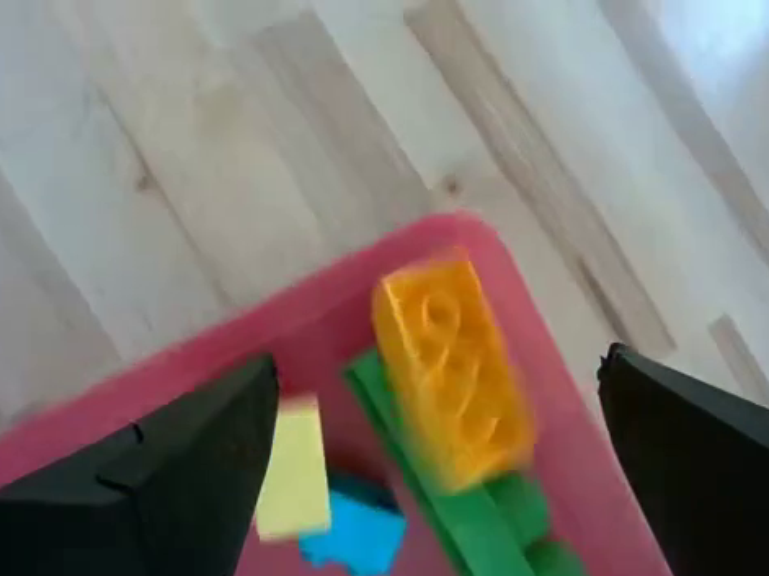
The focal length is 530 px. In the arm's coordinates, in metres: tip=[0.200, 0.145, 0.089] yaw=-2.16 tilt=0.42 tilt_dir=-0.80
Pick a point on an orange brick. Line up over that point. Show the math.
Orange brick: pixel (453, 374)
Going straight down, the gripper lands at: (418, 360)
Gap right in the image ≈ 0.011 m
Gap up in the image ≈ -0.004 m
Image right, in the arm's axes = (cos(yaw), sin(yaw)) = (cos(-2.16), sin(-2.16)) = (-0.556, -0.831)
Image up, in the arm's axes = (-sin(yaw), cos(yaw)) = (0.831, -0.556)
Move = gap right × image right + gap up × image up = 0.011 × (-0.556, -0.831) + (-0.004) × (0.831, -0.556) = (-0.009, -0.007) m
New position = tip + move = (0.200, 0.145) + (-0.009, -0.007) = (0.191, 0.138) m
Length of the move = √((-0.009)² + (-0.007)²) = 0.011 m
Lined up before the move (within 0.02 m)? 0.011 < 0.02, so yes
